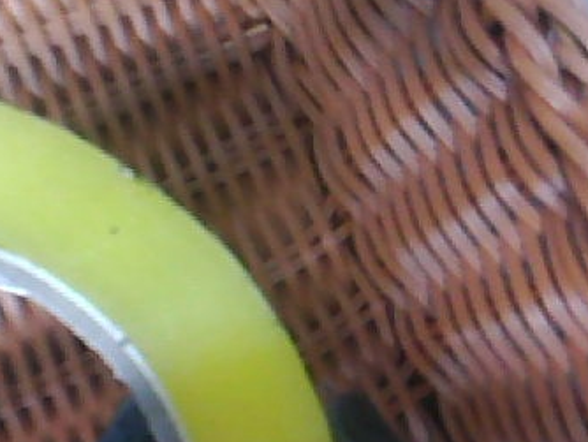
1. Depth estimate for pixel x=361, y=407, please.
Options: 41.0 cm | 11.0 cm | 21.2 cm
11.0 cm
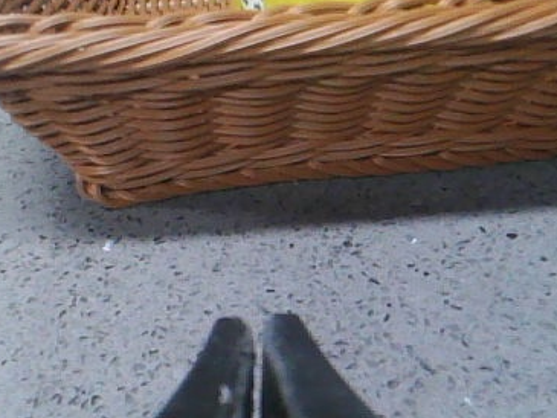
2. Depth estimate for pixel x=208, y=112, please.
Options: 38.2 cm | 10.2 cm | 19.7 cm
19.7 cm
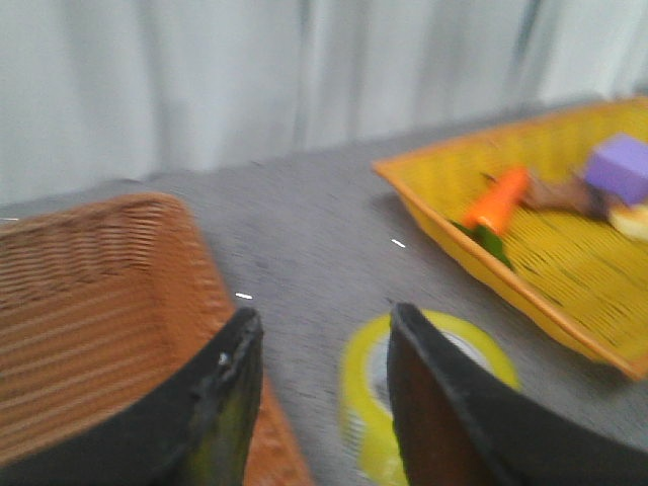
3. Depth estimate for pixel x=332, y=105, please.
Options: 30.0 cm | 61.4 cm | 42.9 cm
61.4 cm
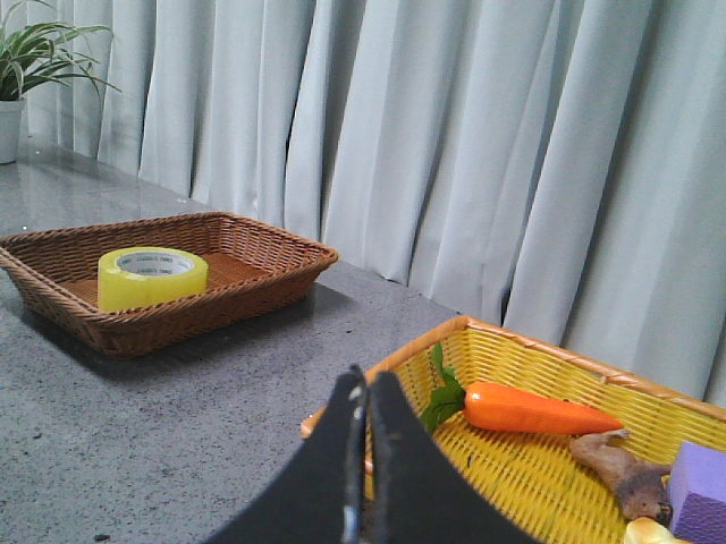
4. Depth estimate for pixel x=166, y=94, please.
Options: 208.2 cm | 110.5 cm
110.5 cm
